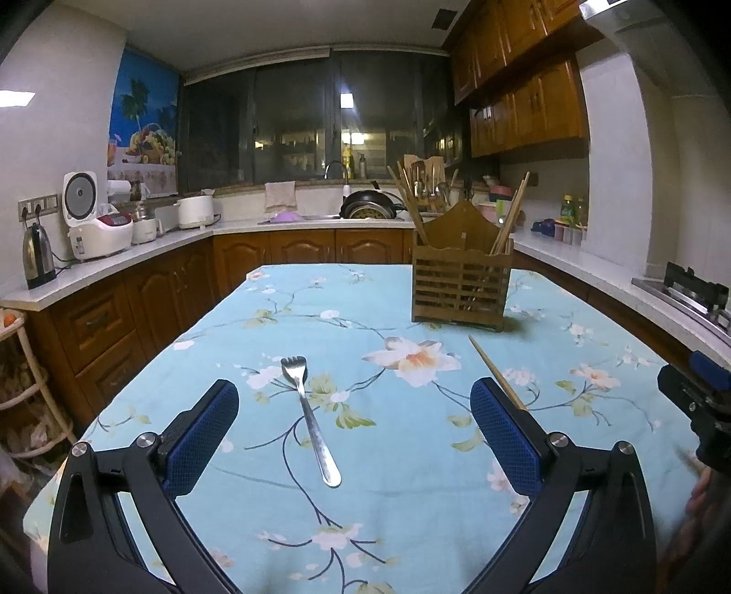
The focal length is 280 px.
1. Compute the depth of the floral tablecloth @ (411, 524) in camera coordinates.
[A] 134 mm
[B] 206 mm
A
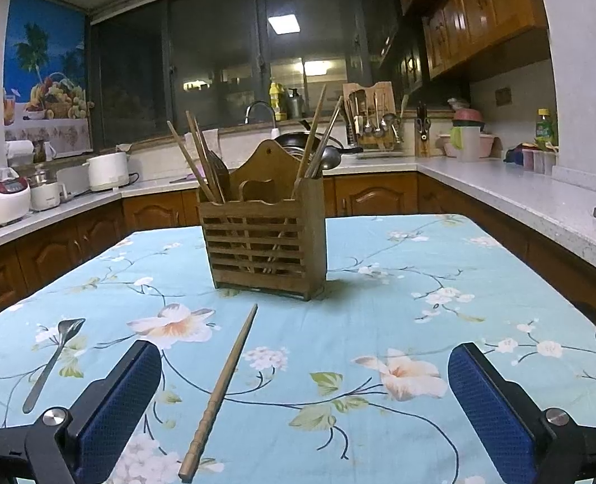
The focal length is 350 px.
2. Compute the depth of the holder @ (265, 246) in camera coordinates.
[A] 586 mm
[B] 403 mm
B
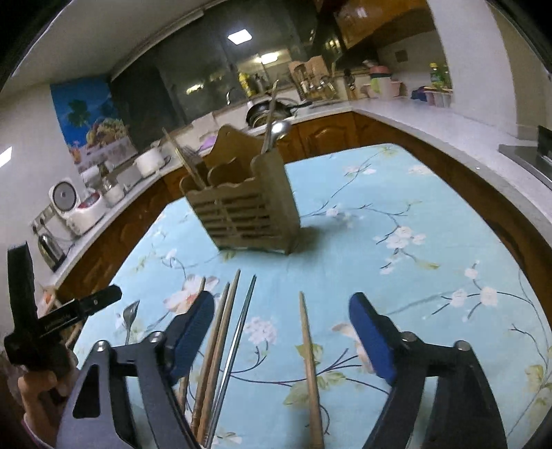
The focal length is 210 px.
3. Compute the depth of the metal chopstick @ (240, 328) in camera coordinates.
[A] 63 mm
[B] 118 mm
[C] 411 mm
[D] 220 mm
D
